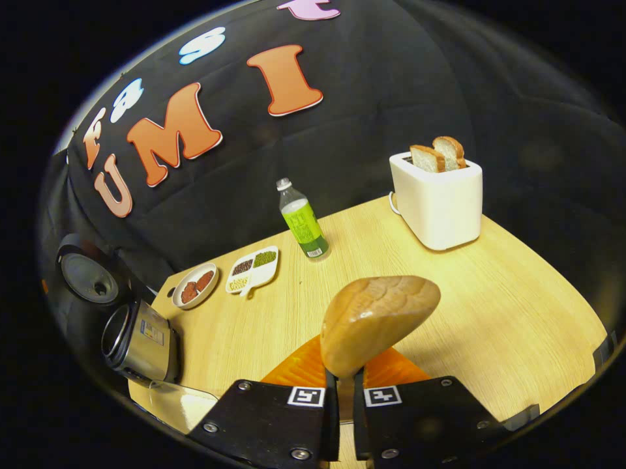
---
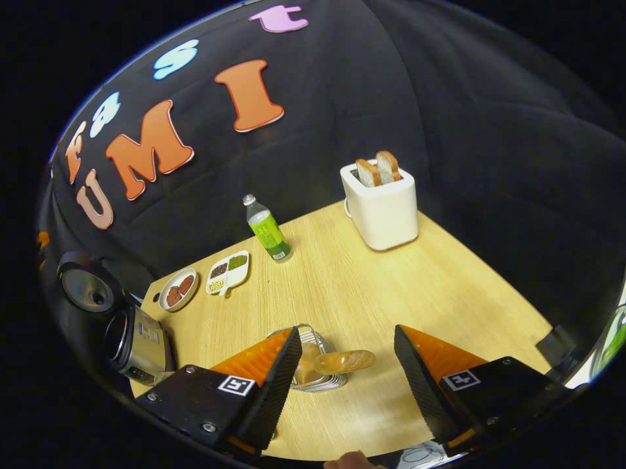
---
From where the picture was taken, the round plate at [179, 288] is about 606 millimeters away.
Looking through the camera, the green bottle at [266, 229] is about 494 millimeters away.
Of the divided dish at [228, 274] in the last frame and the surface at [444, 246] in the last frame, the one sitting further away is the divided dish at [228, 274] in the last frame.
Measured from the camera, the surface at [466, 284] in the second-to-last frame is 246 millimeters away.
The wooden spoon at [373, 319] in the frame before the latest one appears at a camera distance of 63 millimeters.
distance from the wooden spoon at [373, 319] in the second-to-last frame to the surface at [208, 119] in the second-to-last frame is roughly 709 millimeters
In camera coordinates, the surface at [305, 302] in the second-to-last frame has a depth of 367 millimeters.
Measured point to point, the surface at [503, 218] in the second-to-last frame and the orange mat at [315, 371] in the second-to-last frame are 809 millimeters apart.
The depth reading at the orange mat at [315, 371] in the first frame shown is 84 millimeters.
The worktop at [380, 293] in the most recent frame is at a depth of 355 millimeters.
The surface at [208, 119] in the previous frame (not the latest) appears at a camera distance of 490 millimeters.
